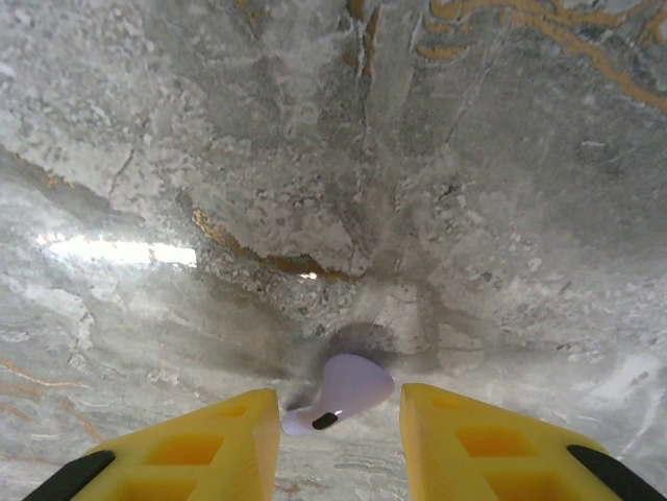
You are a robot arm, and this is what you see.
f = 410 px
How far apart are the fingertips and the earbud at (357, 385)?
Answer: 0.006 m
